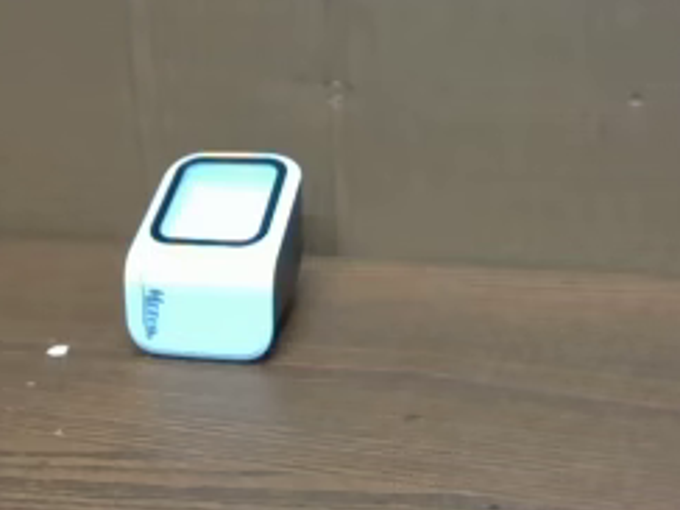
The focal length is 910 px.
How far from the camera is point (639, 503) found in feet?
1.295

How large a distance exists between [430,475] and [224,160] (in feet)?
0.832

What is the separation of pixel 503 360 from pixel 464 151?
0.159 meters

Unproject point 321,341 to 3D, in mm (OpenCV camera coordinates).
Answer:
(-11, 51, 536)

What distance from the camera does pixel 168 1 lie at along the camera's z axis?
2.029 ft

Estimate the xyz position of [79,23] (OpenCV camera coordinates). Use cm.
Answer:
(-18.7, -16.5, 64.1)

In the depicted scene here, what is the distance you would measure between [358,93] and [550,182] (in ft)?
0.455

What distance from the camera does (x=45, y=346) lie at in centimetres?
54.3

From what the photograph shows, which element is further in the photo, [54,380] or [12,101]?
[12,101]

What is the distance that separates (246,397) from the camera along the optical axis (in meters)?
0.482

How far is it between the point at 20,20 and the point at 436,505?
1.541ft

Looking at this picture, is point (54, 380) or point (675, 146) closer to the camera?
point (54, 380)

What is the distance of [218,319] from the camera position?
1.673ft

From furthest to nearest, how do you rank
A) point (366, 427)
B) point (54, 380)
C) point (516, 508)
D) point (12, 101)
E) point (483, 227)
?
point (12, 101) > point (483, 227) > point (54, 380) > point (366, 427) > point (516, 508)

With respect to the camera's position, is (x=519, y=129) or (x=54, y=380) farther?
(x=519, y=129)

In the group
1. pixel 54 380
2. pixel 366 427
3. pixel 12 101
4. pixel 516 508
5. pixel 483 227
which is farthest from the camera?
pixel 12 101

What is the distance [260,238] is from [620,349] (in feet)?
0.697

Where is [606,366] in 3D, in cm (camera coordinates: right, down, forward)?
(14.4, 6.1, 49.9)

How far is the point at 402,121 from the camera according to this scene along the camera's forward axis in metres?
0.609

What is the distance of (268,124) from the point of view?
24.96 inches

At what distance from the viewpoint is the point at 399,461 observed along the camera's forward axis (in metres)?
0.427

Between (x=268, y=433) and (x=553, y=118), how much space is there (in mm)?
277

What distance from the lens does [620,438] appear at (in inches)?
17.28
